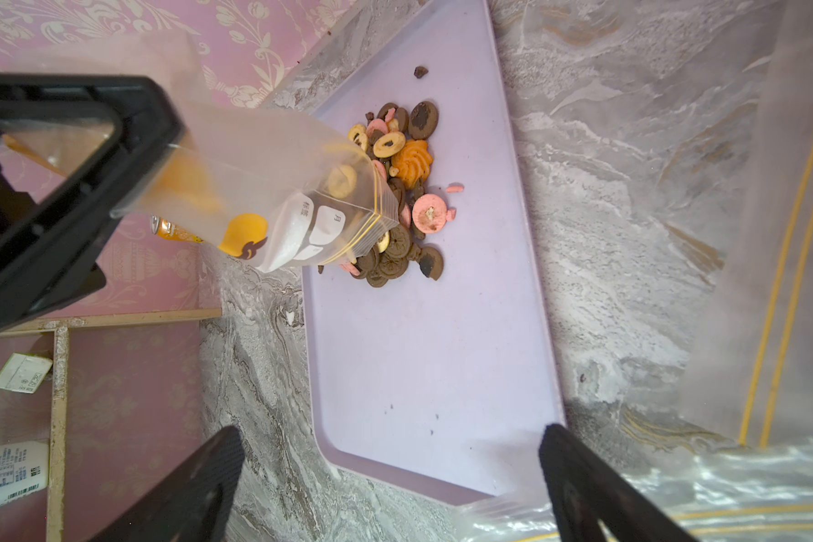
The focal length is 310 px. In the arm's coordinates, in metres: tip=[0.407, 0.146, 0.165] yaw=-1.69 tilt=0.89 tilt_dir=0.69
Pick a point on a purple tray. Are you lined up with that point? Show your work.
Purple tray: at (422, 355)
Going straight down, the gripper lands at: (538, 368)
Error right in the image: about -0.095 m
Error up in the image: about -0.002 m
Image right, in the arm's axes = (cos(yaw), sin(yaw)) = (cos(-1.69), sin(-1.69)) = (-0.119, -0.993)
Image up, in the arm's axes = (-sin(yaw), cos(yaw)) = (0.993, -0.119)
Move = error right * image right + error up * image up = -0.095 * (-0.119, -0.993) + (-0.002) * (0.993, -0.119) = (0.009, 0.095) m
Goal = tip + move = (0.407, 0.146) + (0.009, 0.095) = (0.416, 0.241) m
Length of the move = sqrt(0.009^2 + 0.095^2) = 0.095 m
Lined up (within 0.02 m)? 0.095 >= 0.02, so no
